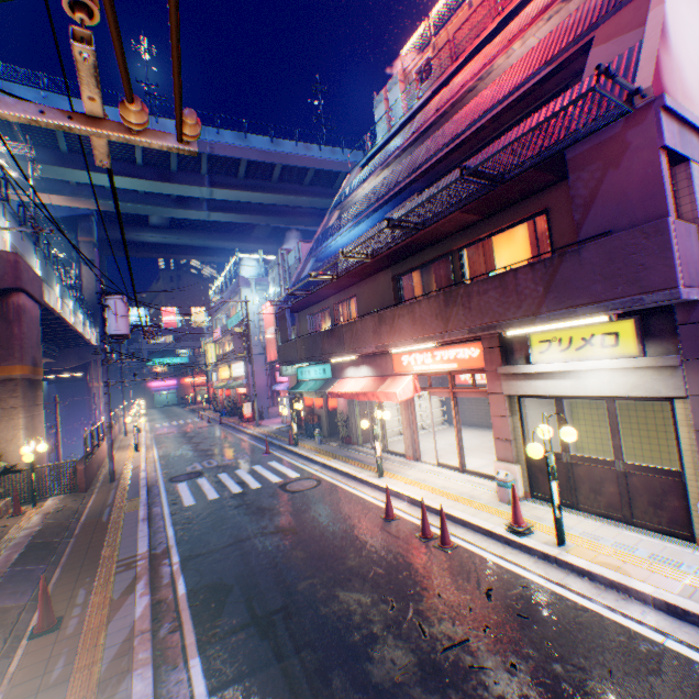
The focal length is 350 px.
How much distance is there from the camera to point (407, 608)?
5.63 m

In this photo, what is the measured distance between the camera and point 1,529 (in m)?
10.1

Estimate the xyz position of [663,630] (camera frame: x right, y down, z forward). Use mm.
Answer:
(4158, 3720, 4672)

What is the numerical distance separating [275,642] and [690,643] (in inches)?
216

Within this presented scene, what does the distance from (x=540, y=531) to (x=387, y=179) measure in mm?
13986

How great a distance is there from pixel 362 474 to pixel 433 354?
15.8 feet

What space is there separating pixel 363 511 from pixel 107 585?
5.75 m

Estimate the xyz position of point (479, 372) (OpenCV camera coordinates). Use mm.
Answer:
(3822, 659, 10322)

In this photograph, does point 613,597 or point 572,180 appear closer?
point 613,597

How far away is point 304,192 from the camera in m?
39.5

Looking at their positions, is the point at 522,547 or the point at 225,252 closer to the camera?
the point at 522,547

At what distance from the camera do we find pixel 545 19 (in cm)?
1048

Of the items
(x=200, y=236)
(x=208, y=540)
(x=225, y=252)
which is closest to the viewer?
(x=208, y=540)

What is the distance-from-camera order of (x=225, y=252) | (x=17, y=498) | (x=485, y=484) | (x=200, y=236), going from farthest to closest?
(x=225, y=252), (x=200, y=236), (x=17, y=498), (x=485, y=484)

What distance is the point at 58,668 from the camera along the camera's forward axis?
4.89 metres

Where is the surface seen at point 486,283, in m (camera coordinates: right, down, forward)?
(3.12, -1.52, 8.01)

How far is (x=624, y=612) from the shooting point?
5043 millimetres

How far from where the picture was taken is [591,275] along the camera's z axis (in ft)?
20.2

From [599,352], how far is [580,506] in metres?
3.42

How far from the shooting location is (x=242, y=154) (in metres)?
33.5

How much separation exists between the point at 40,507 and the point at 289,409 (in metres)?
14.8

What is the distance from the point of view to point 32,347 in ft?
45.8

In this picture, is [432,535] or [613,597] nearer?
[613,597]
